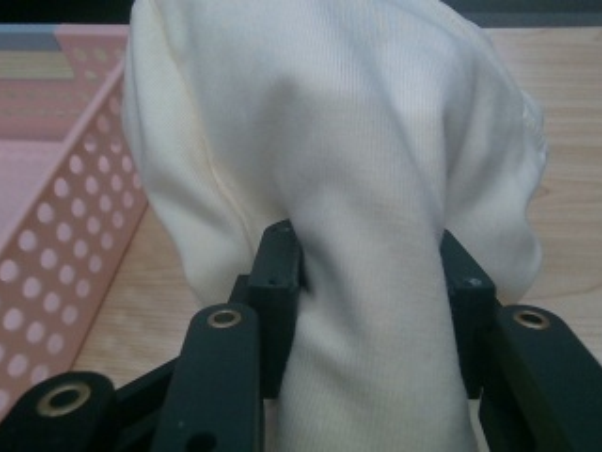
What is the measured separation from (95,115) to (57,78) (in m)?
0.107

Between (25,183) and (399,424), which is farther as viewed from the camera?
(25,183)

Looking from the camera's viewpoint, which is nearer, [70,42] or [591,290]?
[591,290]

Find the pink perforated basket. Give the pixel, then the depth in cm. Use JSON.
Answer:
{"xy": [23, 274], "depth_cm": 18.5}

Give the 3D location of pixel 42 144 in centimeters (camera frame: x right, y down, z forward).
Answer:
(-20.5, -6.5, 33.2)

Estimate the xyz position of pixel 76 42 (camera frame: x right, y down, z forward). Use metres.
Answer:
(-0.142, -0.117, 0.264)

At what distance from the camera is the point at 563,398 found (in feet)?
0.171

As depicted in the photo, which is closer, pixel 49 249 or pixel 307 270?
pixel 307 270

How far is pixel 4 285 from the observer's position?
0.578 ft

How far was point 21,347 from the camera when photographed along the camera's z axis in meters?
0.189

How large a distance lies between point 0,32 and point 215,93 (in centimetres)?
26.3

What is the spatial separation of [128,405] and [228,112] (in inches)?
2.44

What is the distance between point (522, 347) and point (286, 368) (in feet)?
0.134

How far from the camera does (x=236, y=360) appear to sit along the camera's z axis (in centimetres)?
6.1

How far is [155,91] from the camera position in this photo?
106 millimetres

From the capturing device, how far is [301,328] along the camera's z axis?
0.077m

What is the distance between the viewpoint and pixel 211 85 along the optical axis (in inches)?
3.81

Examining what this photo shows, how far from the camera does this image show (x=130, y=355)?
0.222 metres
